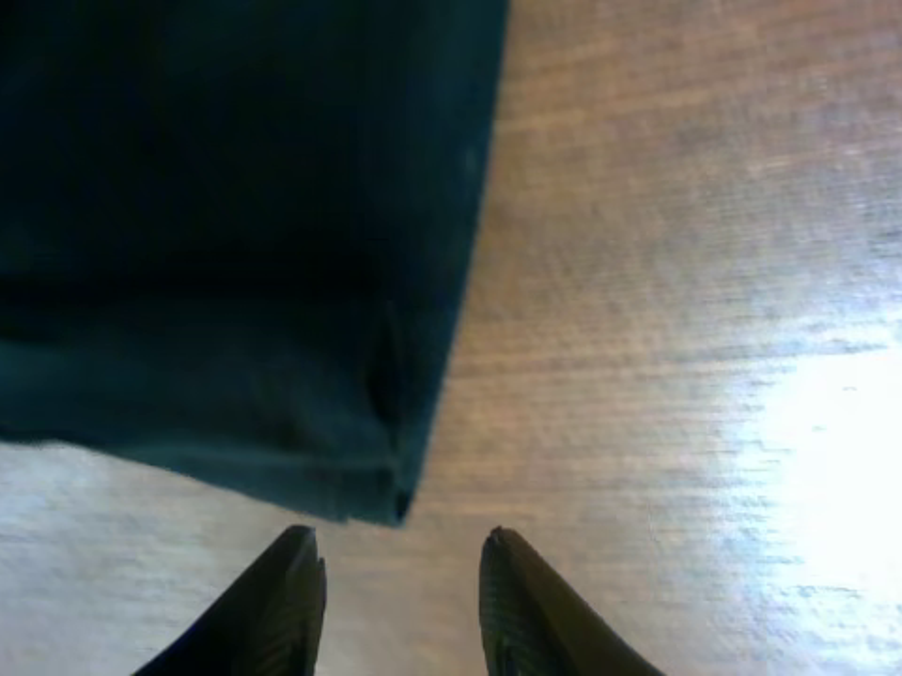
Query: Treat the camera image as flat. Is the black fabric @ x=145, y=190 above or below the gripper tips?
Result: above
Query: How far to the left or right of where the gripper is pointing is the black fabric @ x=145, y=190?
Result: left: 5.4 centimetres
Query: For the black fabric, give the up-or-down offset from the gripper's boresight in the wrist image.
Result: up: 4.6 centimetres
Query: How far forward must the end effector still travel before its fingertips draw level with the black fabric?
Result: 5.6 centimetres
